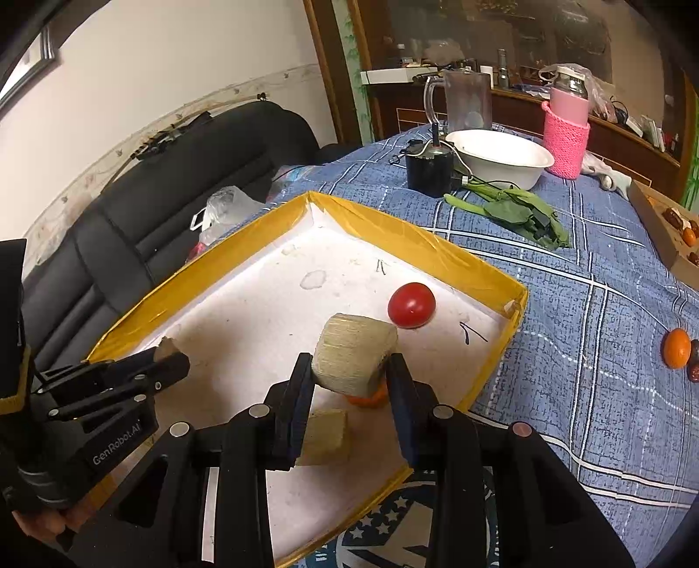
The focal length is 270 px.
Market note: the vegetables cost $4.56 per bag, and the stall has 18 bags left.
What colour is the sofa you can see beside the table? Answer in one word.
Black
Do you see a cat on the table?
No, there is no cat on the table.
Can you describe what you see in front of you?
A black gripper holds a pale chunk over a white tray with yellow edges, on a table covered with a blue patterned cloth.
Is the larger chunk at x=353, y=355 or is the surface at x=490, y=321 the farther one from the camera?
surface at x=490, y=321
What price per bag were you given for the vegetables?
$4.56 per bag
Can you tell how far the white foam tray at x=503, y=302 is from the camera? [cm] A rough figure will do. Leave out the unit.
16
